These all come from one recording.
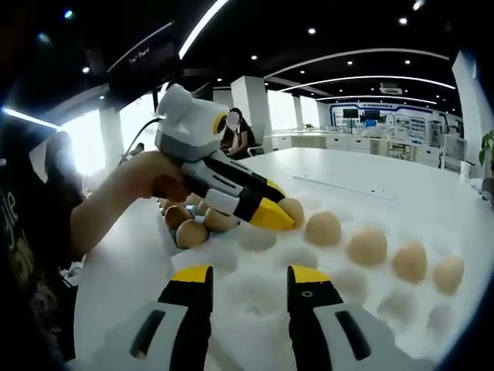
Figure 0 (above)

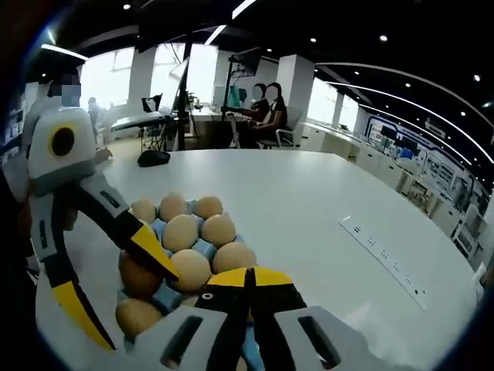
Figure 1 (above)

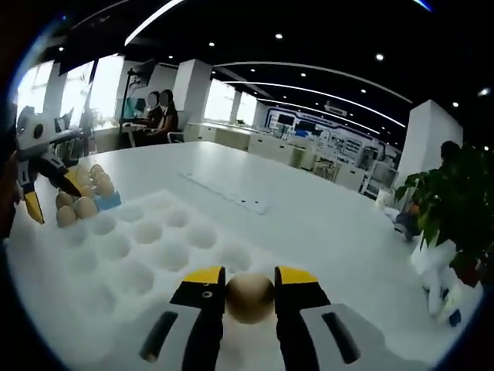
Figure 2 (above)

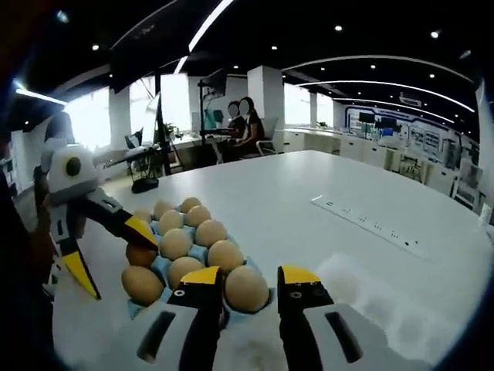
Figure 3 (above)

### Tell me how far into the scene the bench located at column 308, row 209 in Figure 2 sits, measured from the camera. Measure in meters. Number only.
0.421

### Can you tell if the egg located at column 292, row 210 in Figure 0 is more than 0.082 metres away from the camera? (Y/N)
Y

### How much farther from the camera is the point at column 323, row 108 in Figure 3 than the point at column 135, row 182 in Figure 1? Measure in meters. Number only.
4.975

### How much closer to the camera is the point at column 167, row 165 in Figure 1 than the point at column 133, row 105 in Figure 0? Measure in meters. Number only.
2.740

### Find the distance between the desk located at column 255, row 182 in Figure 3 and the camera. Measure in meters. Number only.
0.474

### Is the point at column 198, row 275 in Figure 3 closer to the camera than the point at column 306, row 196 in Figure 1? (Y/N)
Y

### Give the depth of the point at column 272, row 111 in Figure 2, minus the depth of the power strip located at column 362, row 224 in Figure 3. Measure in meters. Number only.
5.572

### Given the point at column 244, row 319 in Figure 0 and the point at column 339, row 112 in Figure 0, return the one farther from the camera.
point at column 339, row 112 in Figure 0

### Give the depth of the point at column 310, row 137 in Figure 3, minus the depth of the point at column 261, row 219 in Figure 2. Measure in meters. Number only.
2.467

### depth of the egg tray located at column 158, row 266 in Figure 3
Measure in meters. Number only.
0.141

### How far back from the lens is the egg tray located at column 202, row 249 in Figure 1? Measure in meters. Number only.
0.154

